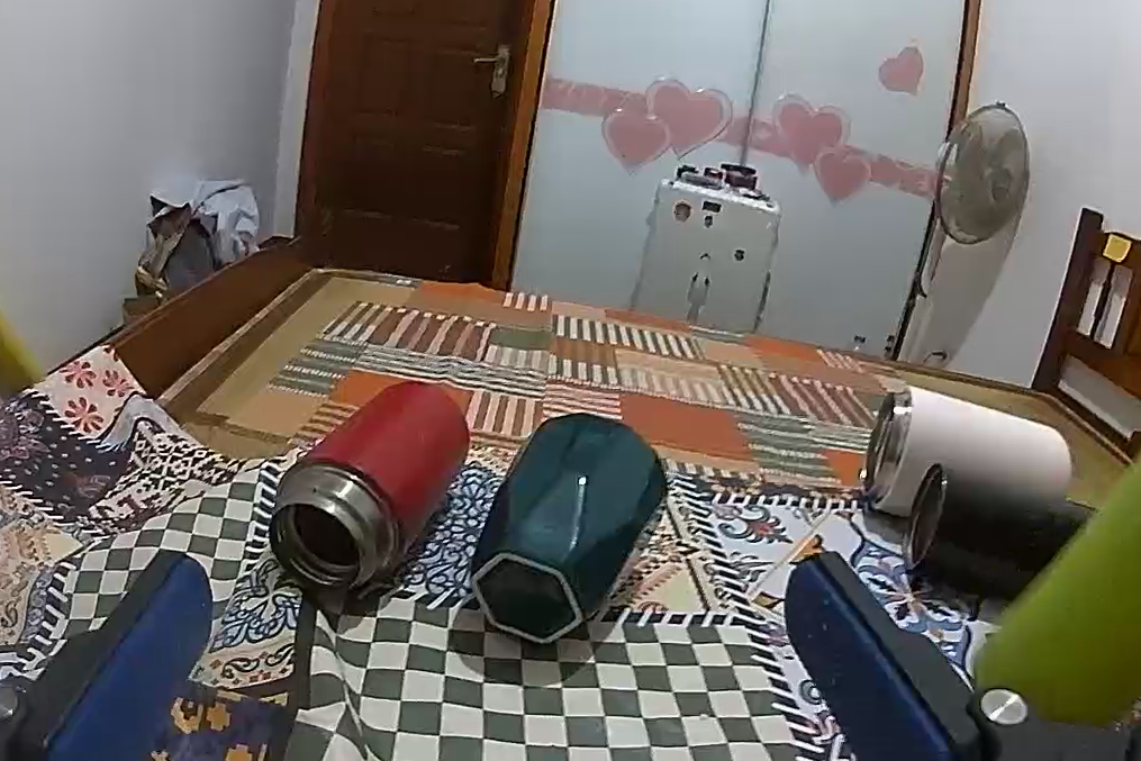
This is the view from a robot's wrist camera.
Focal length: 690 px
In reality, the dark teal faceted cup is 2.3 inches wide.
